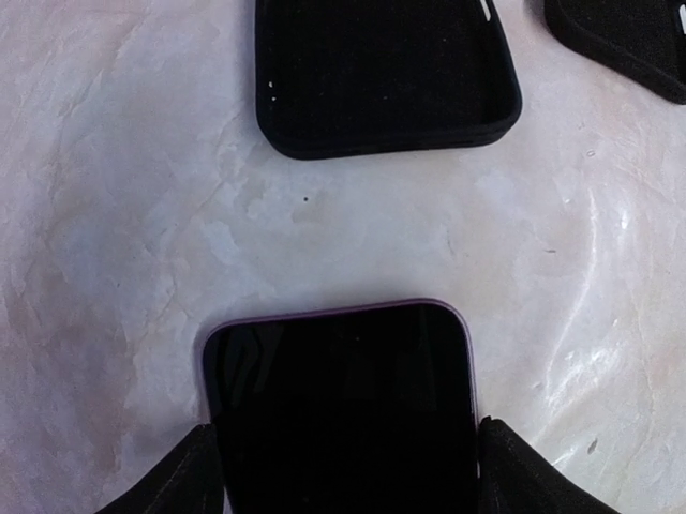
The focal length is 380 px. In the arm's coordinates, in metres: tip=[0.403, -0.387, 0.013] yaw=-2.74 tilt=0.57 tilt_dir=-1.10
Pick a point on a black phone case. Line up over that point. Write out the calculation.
Black phone case: pixel (360, 75)
Spot straight below the gripper: (348, 444)
Gap right in the image ≈ 0.006 m
Gap up in the image ≈ 0.105 m
Image right, in the arm's axes = (cos(yaw), sin(yaw)) = (cos(-2.74), sin(-2.74)) = (-0.920, -0.391)
Image up, in the arm's axes = (-sin(yaw), cos(yaw)) = (0.391, -0.920)
Move = gap right · image right + gap up · image up = 0.006 · (-0.920, -0.391) + 0.105 · (0.391, -0.920) = (0.036, -0.099) m
Target = tip + move = (0.403, -0.387) + (0.036, -0.099) = (0.439, -0.486) m
Distance to move = √(0.036² + (-0.099)²) = 0.105 m
Lined up before the move (within 0.02 m)? 0.105 ≥ 0.02, so no
